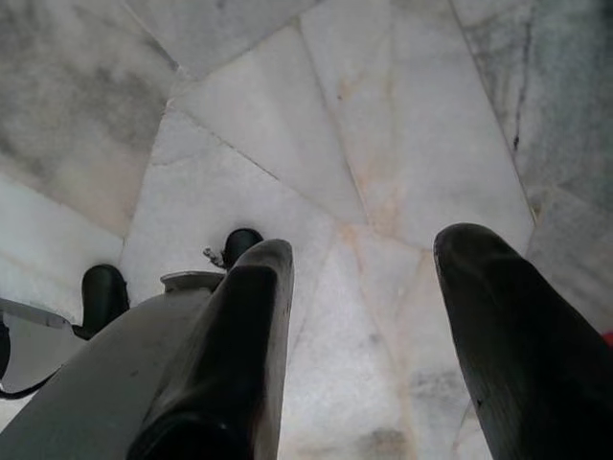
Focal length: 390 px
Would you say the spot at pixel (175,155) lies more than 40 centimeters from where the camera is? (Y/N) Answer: Y
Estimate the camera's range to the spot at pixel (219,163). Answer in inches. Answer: Approx. 23.7 inches
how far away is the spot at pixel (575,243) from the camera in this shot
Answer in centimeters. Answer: Approx. 62.3 centimeters
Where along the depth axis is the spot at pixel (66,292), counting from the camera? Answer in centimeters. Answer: Approx. 61.4 centimeters
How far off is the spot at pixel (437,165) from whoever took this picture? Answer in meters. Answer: Approx. 0.611 meters
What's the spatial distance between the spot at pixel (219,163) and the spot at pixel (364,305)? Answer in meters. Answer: Approx. 0.322 meters
